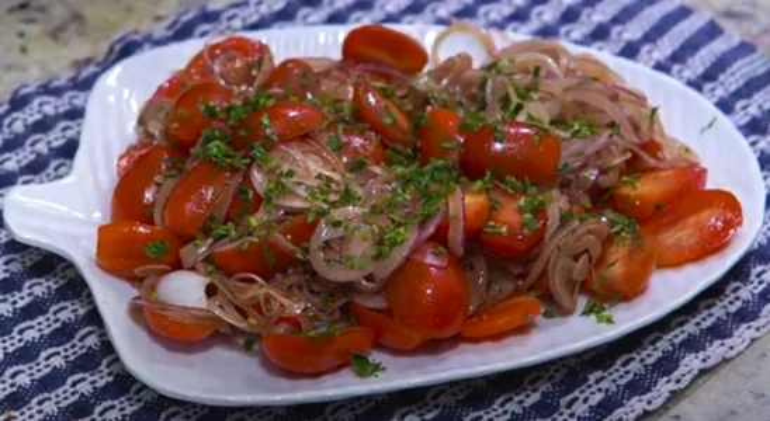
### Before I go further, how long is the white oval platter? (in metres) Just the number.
0.296

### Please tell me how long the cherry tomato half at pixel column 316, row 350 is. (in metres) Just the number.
0.041

